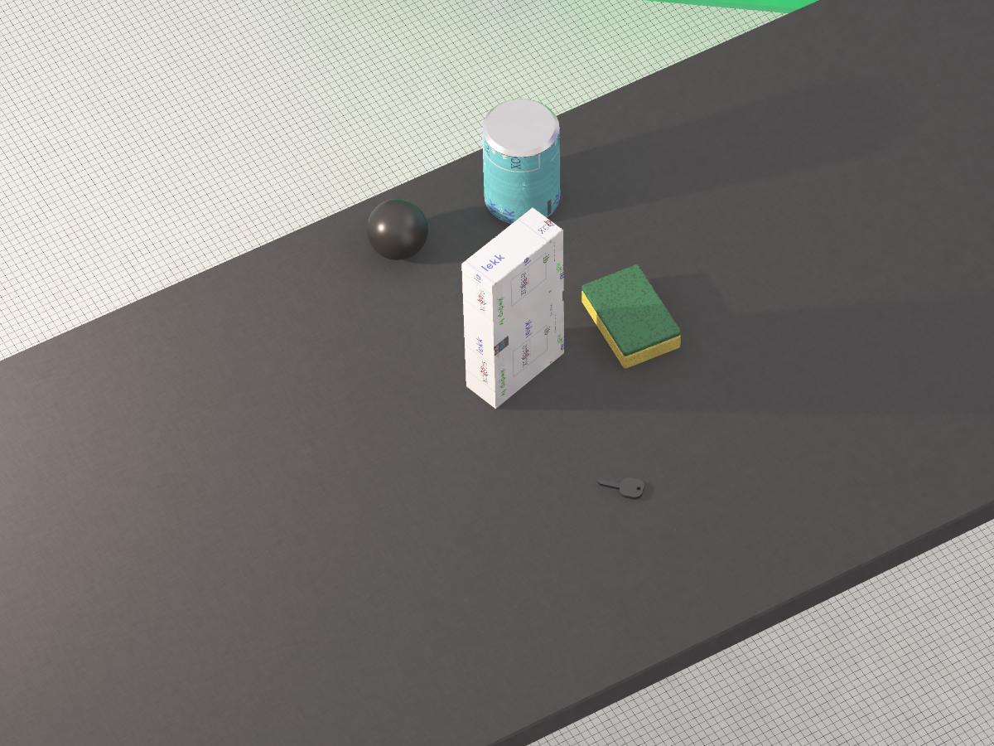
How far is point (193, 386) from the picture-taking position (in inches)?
172.09

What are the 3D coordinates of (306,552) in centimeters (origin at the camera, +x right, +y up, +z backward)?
(-17.5, -16.5, -425.0)

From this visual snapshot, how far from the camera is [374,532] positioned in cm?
426.2

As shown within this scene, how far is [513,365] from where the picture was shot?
432.5cm

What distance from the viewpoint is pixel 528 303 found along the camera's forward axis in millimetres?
4275

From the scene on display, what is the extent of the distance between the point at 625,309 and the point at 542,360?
96 millimetres

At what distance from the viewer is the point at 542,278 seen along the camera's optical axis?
13.997ft

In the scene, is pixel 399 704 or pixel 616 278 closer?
pixel 399 704

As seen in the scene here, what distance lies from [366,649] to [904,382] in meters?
0.59

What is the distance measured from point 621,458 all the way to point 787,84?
0.49 meters

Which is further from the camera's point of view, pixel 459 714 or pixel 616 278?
pixel 616 278

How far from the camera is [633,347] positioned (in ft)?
14.30

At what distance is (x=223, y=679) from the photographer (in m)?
4.17

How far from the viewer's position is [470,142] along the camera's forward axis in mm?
5515

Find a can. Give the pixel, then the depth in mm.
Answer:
(521, 159), 4403 mm

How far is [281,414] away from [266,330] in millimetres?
102

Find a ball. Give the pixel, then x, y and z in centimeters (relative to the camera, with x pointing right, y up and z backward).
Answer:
[397,229], at (-9.6, 13.8, -441.7)

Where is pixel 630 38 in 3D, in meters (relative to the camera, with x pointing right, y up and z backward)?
(0.163, 0.407, -5.614)
